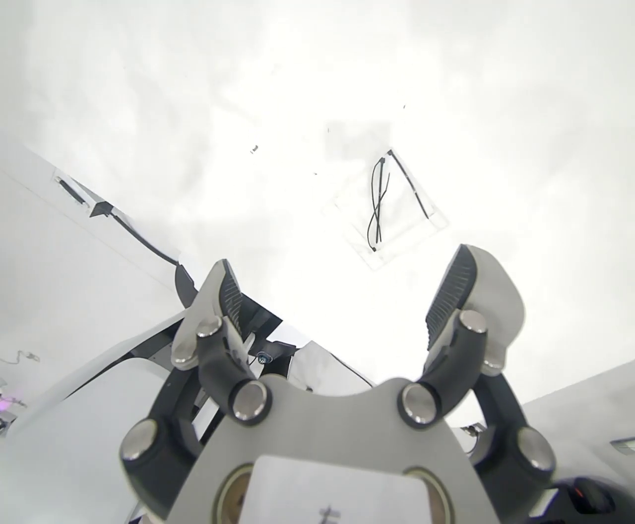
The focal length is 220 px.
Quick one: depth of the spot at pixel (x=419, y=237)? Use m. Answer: 0.263
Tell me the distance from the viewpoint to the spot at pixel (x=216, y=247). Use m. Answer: 0.333
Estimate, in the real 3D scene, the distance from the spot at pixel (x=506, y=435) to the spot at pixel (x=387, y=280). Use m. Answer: 0.236
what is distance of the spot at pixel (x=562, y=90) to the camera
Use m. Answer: 0.184
